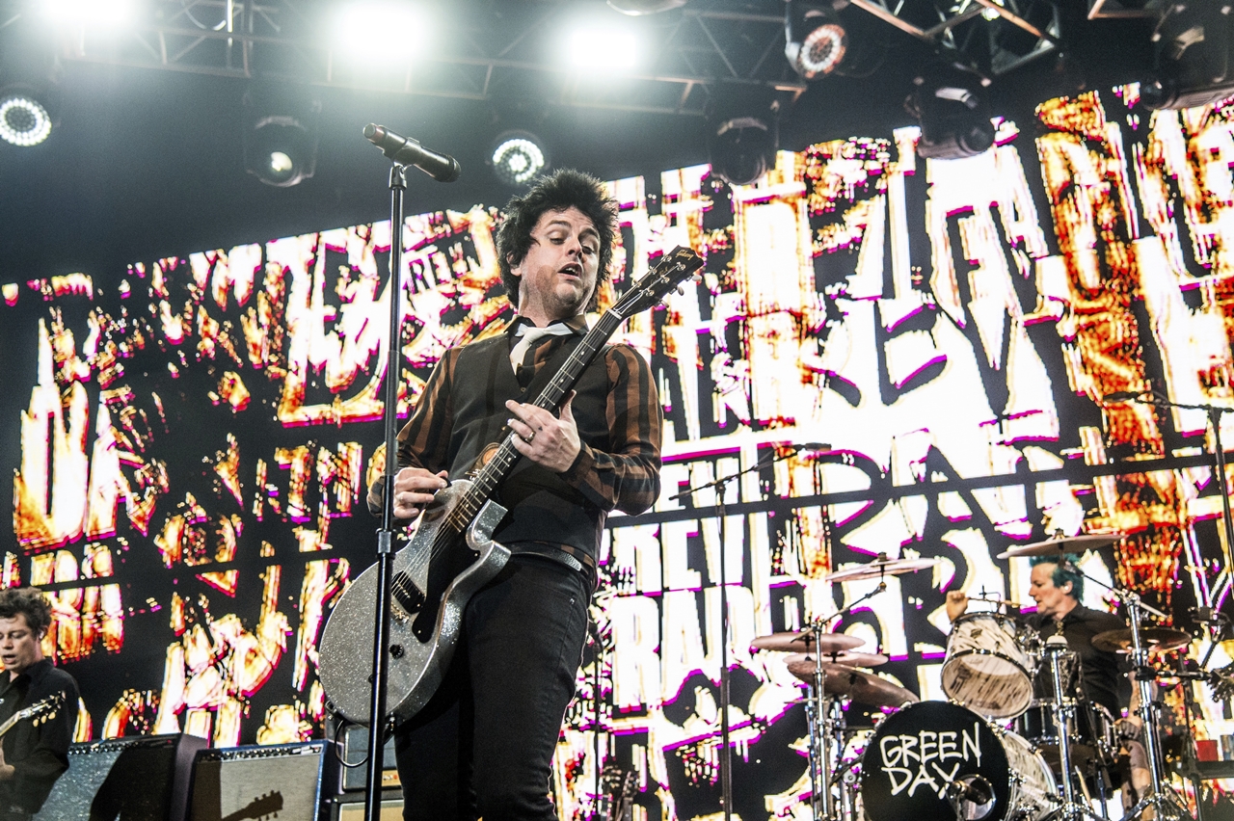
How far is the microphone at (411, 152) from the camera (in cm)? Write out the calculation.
Edge pixels: (363, 131), (460, 174)
Physical size across the line of sight ~ 16.9 cm
Size in pixels = sqrt((460 - 363)**2 + (174 - 131)**2) = 106 px
Focal length ~ 1780 px
Distance = focal length * physical size / size in pixels = 1780 * 16.9 / 106 = 283.8 cm
